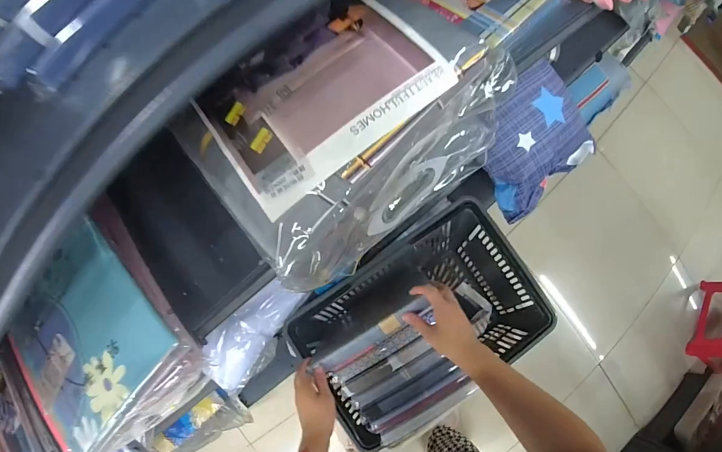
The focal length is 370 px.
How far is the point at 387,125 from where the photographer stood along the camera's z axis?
30.5cm

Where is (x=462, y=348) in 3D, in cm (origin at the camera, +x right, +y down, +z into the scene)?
(13.7, 15.7, 45.9)

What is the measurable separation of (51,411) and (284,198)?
46.5cm

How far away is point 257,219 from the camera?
32.5 cm

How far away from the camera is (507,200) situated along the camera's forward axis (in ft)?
2.419

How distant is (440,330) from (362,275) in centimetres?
26.4

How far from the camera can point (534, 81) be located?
0.651m

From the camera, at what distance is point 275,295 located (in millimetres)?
707

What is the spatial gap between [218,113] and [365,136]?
5.68 inches

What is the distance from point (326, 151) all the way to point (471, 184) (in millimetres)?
859

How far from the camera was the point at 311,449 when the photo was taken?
1.427ft

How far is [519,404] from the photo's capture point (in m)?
0.375

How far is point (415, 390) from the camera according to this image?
0.612m

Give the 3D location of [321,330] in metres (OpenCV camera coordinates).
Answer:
(-0.080, 0.214, 0.739)

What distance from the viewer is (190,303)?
47.0 centimetres

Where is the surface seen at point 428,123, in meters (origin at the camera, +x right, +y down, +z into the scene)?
(0.062, -0.093, 0.324)

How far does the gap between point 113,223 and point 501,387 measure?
59.7cm
